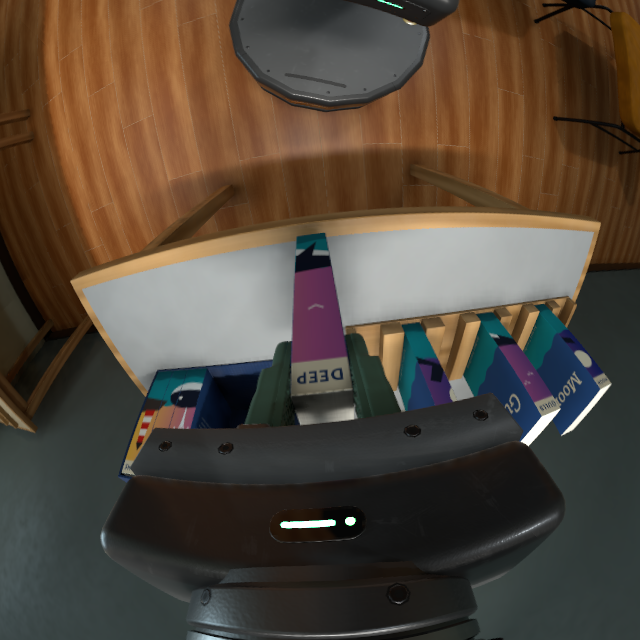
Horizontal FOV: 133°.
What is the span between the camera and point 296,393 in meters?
0.12

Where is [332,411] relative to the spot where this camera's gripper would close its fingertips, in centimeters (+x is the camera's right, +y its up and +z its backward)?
(0.5, -2.5, 3.6)

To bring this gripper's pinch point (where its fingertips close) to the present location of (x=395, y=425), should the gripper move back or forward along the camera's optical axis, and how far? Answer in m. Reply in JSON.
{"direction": "back", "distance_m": 0.094}

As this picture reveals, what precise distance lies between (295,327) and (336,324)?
23mm

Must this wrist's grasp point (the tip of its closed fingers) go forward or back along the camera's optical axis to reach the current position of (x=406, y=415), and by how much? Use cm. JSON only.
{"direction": "back", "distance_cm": 9.1}

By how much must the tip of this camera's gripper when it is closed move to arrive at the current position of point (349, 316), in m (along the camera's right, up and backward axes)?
(0.036, 0.023, -0.183)

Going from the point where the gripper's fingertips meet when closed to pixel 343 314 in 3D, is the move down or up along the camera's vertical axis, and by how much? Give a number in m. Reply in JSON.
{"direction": "up", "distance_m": 0.026}

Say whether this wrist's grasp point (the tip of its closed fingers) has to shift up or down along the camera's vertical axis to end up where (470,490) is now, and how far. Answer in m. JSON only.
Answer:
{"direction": "down", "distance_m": 0.017}

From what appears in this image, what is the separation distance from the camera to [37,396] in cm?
69.2

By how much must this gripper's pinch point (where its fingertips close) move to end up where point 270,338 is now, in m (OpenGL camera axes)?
(-0.066, -0.005, -0.198)

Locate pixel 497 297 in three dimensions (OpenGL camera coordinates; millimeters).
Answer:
(255, 32, -340)

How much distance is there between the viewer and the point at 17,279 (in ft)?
3.14

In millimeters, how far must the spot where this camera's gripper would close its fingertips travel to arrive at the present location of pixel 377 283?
180

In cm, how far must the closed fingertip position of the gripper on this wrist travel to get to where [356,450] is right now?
10.1

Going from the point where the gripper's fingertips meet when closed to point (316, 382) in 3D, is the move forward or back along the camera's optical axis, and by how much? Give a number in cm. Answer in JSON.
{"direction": "back", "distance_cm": 4.1}

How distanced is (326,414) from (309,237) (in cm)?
17.1

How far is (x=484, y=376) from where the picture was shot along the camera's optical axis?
1.089ft

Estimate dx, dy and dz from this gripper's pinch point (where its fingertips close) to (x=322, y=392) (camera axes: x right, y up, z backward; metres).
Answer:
(0.000, -0.012, 0.046)

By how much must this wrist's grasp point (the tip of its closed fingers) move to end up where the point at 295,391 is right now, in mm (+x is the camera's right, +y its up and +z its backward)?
(-11, -13, 44)
